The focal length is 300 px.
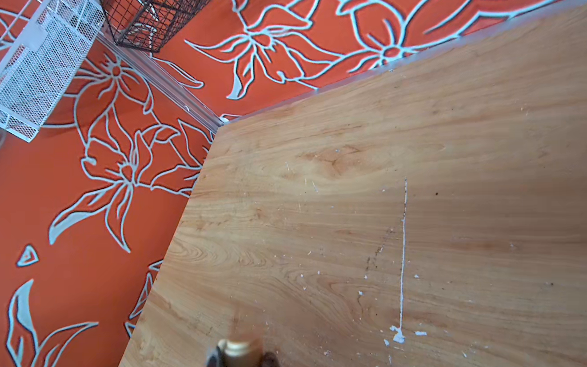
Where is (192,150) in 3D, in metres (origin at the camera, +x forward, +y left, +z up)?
(0.817, 0.292, 0.088)

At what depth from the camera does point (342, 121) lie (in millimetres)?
526

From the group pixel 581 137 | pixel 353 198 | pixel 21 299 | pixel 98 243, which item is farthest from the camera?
pixel 98 243

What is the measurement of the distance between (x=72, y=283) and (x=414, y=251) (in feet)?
2.163

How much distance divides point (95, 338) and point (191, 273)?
27.8cm

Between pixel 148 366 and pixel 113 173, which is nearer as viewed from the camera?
pixel 148 366

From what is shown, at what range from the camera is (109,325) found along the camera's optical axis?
618 mm

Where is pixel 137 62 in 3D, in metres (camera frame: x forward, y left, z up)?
(0.699, 0.391, 0.281)

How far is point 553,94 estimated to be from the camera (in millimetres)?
351

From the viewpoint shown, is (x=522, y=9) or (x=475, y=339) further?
(x=522, y=9)

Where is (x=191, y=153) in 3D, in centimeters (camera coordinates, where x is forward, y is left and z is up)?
(81.3, 29.4, 8.0)

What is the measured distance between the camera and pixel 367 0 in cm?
47.2

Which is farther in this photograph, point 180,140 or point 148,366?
point 180,140

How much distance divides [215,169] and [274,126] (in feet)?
0.624

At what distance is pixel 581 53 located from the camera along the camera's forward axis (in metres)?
0.356

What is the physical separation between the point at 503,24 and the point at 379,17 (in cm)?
15.2

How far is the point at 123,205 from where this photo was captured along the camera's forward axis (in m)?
0.662

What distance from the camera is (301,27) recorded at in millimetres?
538

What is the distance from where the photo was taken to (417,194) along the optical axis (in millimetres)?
383

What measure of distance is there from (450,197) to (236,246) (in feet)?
1.124

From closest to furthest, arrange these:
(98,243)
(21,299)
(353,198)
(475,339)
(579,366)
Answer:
(579,366) < (475,339) < (353,198) < (21,299) < (98,243)

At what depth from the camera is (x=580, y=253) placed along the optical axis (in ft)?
0.910

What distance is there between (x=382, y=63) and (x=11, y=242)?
0.760 metres
